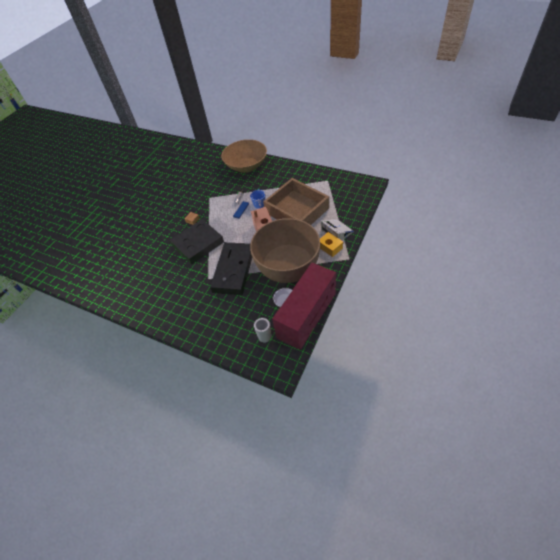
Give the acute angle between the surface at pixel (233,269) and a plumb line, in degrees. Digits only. 89
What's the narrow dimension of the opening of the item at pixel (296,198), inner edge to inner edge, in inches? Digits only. 5.0
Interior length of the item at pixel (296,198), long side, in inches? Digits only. 5.6
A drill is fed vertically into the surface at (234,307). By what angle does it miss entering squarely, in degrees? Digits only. 0
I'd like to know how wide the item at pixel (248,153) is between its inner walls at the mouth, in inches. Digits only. 6.3
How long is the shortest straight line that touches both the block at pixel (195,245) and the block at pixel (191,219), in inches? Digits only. 1.1
